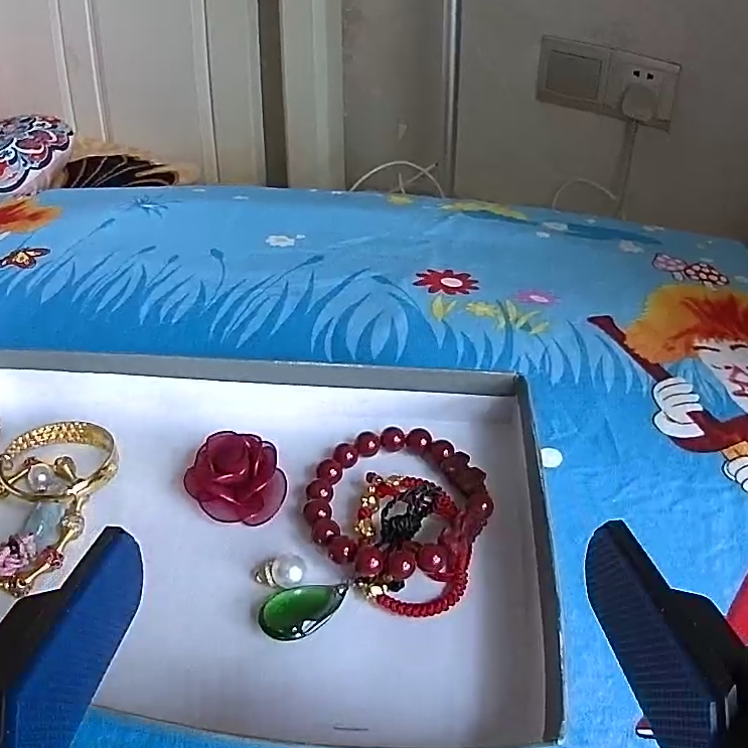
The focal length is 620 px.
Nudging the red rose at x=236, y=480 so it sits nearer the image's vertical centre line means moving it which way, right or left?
Right.

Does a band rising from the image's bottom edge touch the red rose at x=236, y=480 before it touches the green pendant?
No.

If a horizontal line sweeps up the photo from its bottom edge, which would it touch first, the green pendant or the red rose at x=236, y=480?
The green pendant.

